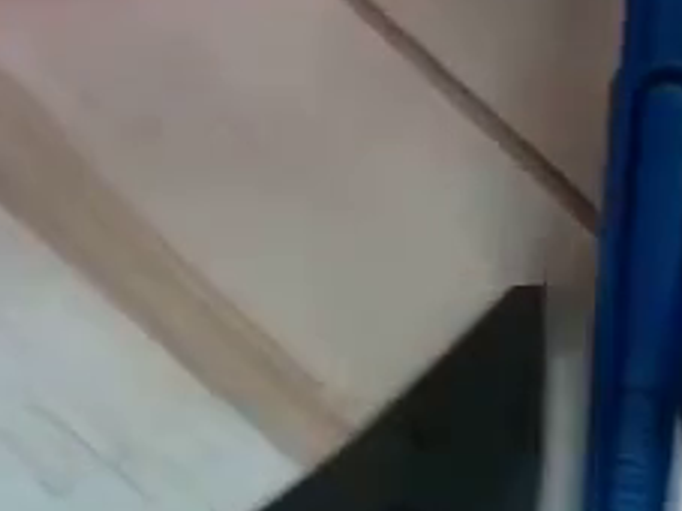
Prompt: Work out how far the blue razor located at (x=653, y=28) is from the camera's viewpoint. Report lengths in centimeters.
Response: 8.6 cm

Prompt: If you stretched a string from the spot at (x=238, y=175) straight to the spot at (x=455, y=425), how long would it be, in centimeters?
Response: 4.7 cm

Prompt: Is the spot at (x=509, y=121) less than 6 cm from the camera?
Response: no

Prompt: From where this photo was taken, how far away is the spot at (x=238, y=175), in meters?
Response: 0.111 m

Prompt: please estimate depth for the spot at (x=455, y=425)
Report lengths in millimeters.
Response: 73 mm

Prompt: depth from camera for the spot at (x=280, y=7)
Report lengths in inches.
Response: 4.1 in

